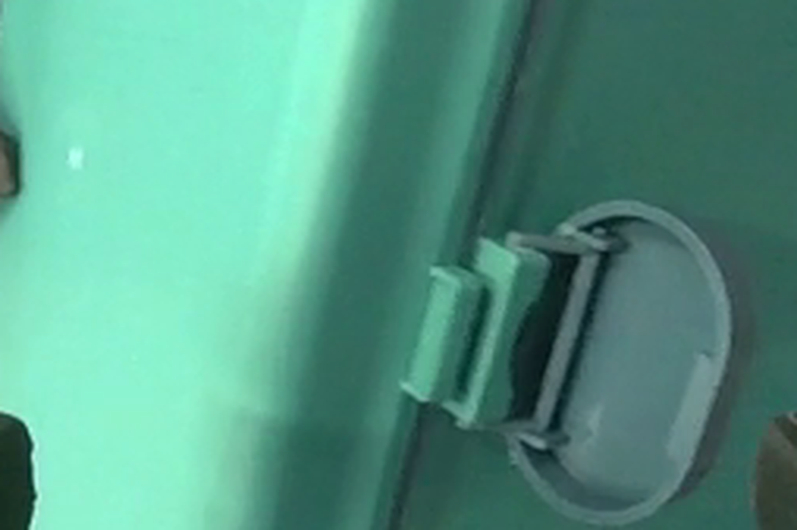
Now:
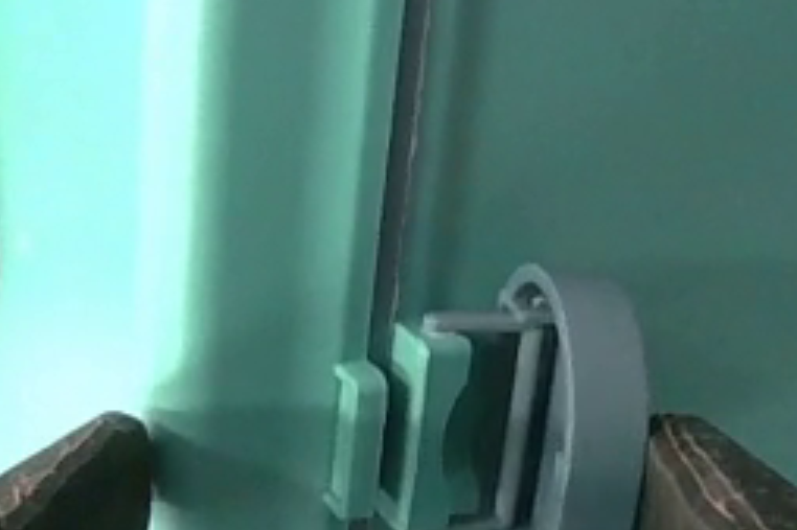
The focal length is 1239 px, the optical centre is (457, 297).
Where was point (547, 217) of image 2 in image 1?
[603, 164]
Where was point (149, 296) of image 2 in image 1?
[285, 189]
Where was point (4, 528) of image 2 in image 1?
on the gripper
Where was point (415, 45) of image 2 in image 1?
out of view
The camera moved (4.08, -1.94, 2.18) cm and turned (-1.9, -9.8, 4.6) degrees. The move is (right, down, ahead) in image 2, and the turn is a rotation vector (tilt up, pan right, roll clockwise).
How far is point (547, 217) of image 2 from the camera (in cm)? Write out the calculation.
Match in image 1: (603, 164)
Lens distortion: small
With the camera's turn undone = (603, 164) rotated by (1.9, 9.8, -4.6) degrees = (812, 96)
Disparity in x = 812 - 547 = 265 px
Pixels from centre = 812 - 457 = 355 px
Depth = (focal length × move right - pixels from centre × move ahead) / disparity = (1239 × 4.08 - 355 × 2.18) / 265 = (5055.12 - 773.9) / 265 = 4281.22 / 265 = 16.2 cm
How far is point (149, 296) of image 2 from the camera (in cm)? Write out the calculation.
Match in image 1: (285, 189)
Lens distortion: small
With the camera's turn undone = (285, 189) rotated by (1.9, 9.8, -4.6) degrees = (488, 154)
Disparity in x = 488 - 149 = 339 px
Pixels from centre = 488 - 457 = 31 px
Depth = (focal length × move right - pixels from centre × move ahead) / disparity = (1239 × 4.08 - 31 × 2.18) / 339 = (5055.12 - 67.58) / 339 = 4987.54 / 339 = 14.7 cm
